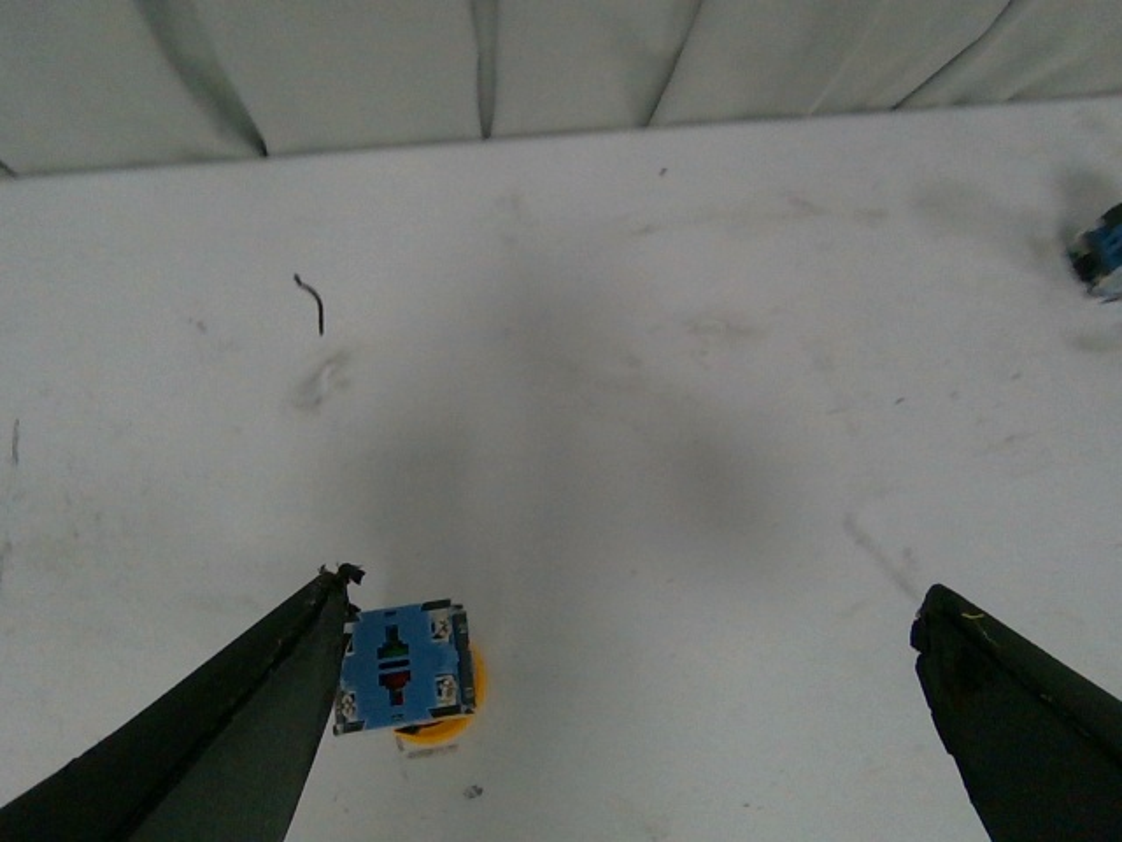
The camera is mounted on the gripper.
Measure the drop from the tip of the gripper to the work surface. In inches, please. I'd estimate 6.4 inches.
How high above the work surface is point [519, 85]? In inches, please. Its height is 1.6 inches.
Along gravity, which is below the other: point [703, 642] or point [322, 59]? Point [703, 642] is lower.
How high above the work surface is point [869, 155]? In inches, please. It's 0.0 inches up.
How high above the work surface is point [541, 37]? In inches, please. Its height is 2.7 inches.
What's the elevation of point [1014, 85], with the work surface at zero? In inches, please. Its height is 0.7 inches.
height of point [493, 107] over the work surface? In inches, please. It's 1.0 inches up.
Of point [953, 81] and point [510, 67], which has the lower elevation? Point [953, 81] is lower.
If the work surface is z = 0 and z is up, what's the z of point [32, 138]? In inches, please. Its height is 1.1 inches.
